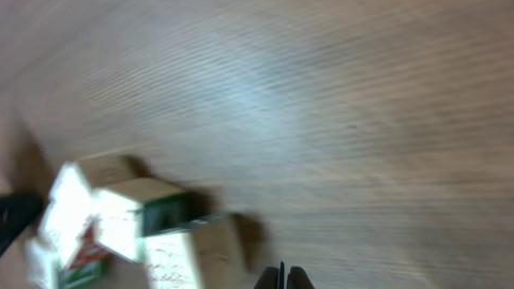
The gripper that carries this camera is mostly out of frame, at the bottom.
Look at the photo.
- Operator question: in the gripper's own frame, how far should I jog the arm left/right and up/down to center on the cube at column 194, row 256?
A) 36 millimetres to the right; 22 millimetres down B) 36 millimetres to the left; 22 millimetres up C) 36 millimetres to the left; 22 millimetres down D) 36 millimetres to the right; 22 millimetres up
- C
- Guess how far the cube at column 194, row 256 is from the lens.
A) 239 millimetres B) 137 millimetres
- B
